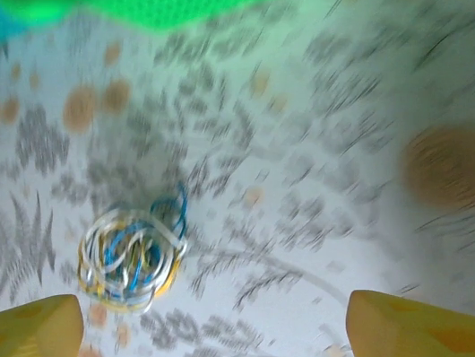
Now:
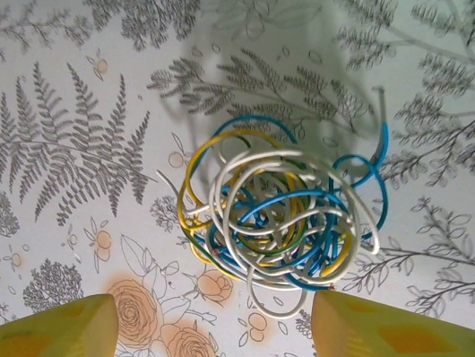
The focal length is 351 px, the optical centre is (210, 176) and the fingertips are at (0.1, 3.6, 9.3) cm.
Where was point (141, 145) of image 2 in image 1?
[50, 234]
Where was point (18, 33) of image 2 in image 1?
out of view
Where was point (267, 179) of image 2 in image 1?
[110, 233]
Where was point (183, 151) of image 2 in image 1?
[72, 230]
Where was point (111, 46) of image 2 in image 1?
[31, 176]
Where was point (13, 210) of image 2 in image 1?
out of view
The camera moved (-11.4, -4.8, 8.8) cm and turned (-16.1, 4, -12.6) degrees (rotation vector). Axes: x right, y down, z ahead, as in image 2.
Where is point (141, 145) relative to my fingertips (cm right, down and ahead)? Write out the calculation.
Same point in image 1: (50, 234)
Lens distortion: small
With the camera's turn undone = (50, 234) rotated by (16.1, -4, 12.6) degrees = (20, 95)
Shift in x = 20 - 141 = -121 px
Pixels from centre = 20 - 210 = -190 px
Depth = (focal length · move right - pixels from centre · move ahead) / shift = (351 · (-11.4) - (-190) · 8.8) / (-121) = (-4001.4 - (-1672)) / (-121) = -2329.4 / (-121) = 19.3 cm
Right of the camera = (x - centre x) · depth / focal length = (141 - 210) · 19.3 / 351 = -3.8 cm
Down from the camera = (y - centre y) · depth / focal length = (145 - 176) · 19.3 / 351 = -1.7 cm
From the fingertips = (right, down, depth) - fingertips = (-3.8, -1.7, 19.3) - (0.1, 3.6, 9.3) = (-3.9, -5.3, 10.0) cm
Is that point where the fingertips would close? no
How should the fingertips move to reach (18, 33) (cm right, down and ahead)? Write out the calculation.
Same point in image 1: out of view, so can't triangulate
Estimated depth ≈ 23.1 cm
Right of the camera ≈ -12.8 cm
Down from the camera ≈ -9.5 cm
From the fingertips = (right, down, depth) - fingertips = (-12.8, -9.5, 23.1) - (0.1, 3.6, 9.3) = (-12.9, -13.1, 13.8) cm
Is that point where the fingertips would close? no
